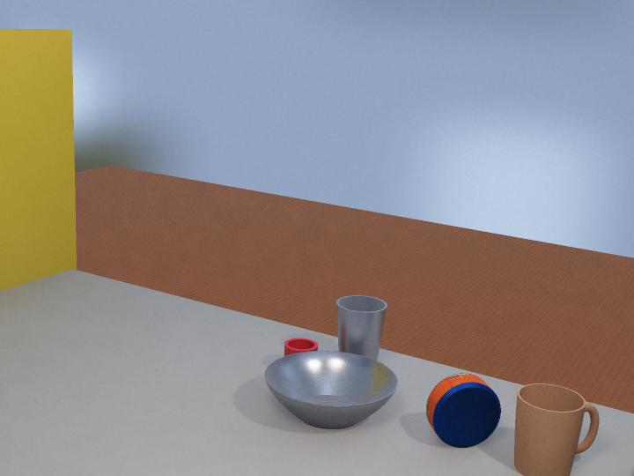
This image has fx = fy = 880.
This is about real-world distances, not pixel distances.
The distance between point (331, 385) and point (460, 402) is 8 inches.
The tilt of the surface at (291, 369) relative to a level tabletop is 54 degrees.
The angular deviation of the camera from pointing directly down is 75 degrees.
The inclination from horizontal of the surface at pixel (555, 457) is 85 degrees.
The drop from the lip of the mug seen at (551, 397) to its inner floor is 3 inches.
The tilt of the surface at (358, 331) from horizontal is 84 degrees.
